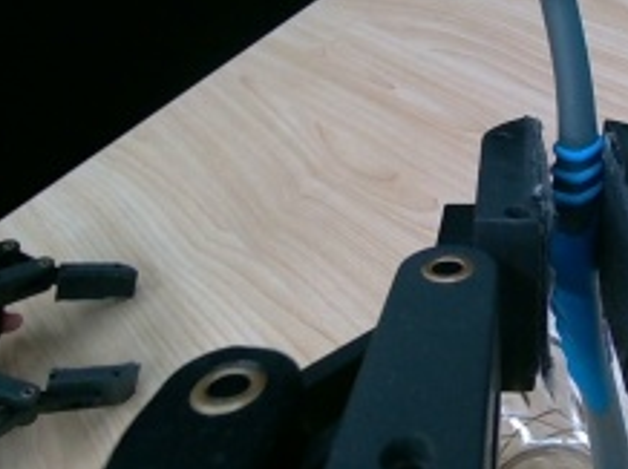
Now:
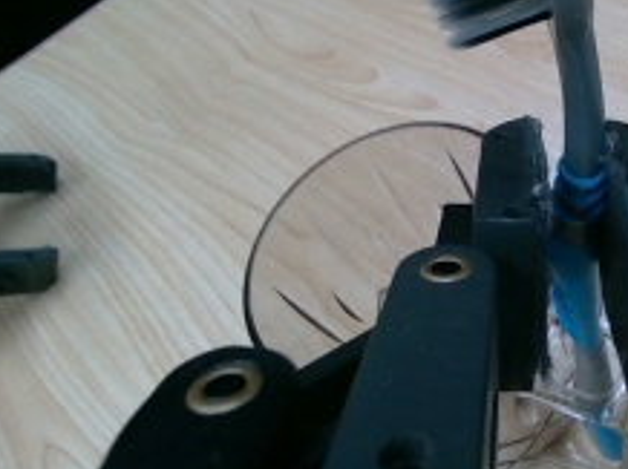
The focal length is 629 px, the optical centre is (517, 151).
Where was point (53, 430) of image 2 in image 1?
out of view
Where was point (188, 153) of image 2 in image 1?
[259, 269]
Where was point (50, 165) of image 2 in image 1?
[132, 274]
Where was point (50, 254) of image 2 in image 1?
[133, 370]
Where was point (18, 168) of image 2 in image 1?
[104, 277]
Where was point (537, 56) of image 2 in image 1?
hidden
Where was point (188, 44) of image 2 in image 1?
[258, 153]
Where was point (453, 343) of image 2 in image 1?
on the gripper
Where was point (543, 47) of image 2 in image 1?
hidden
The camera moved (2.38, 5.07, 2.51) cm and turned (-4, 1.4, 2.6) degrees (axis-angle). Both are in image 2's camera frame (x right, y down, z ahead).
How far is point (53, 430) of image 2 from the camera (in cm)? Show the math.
Same point in image 1: out of view, so can't triangulate
Depth ≈ 26.1 cm
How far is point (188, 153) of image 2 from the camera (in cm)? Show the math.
Same point in image 1: (259, 269)
Lens distortion: small
Without the rotation = (259, 269) rotated by (4, -1.4, -2.6) degrees = (249, 237)
Disparity in y = 237 − 153 = 84 px
Pixels from centre = 237 − 151 = 86 px
Depth = (focal length × move down − pixels from centre × move ahead) ÷ disparity = (629 × 5.07 − 86 × 2.51) ÷ 84 = (3189.03 − 215.86) ÷ 84 = 2973.17 ÷ 84 = 35.4 cm
